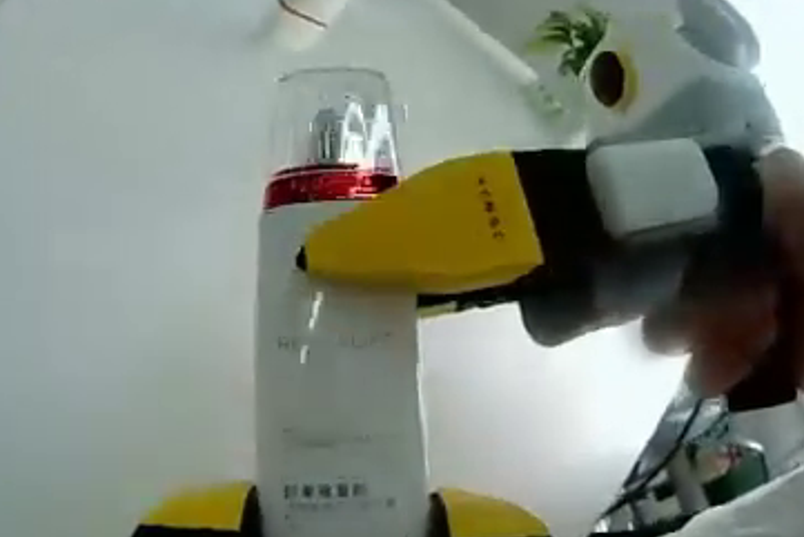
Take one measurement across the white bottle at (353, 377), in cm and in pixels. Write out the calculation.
Actual size ≈ 3.4 cm
Endpoints: (256, 379), (416, 377)
Apparent size = √((416 - 256)² + (379 - 377)²) = 160 px
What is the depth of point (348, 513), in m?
0.09
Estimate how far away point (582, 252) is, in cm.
9.0
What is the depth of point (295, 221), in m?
0.10
